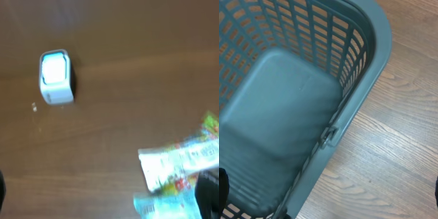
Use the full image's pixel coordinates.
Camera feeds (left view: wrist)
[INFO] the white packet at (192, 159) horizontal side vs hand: Right
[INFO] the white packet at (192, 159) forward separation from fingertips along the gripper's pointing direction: 21.8 centimetres
